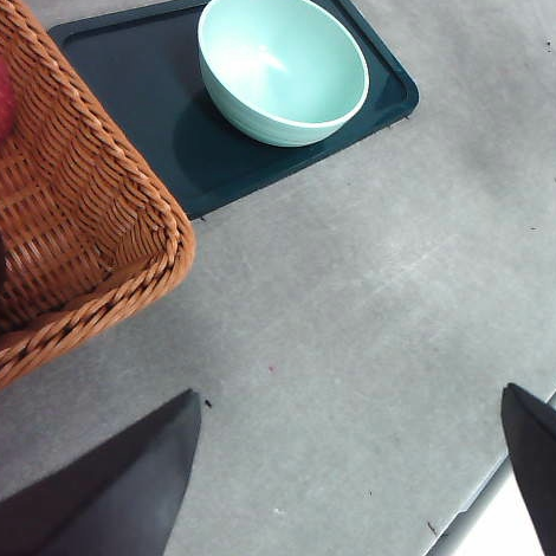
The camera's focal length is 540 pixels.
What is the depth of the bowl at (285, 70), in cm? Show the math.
Physical size ≈ 12.1 cm
Edge pixels: (201, 67), (366, 67)
Size in the image = 366 - 201 = 165 px
Depth = focal length × physical size / size in the image = 540 × 12.1 / 165 = 39.6 cm
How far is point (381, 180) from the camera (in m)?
0.438
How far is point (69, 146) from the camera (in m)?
0.299
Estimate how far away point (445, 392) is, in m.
0.382
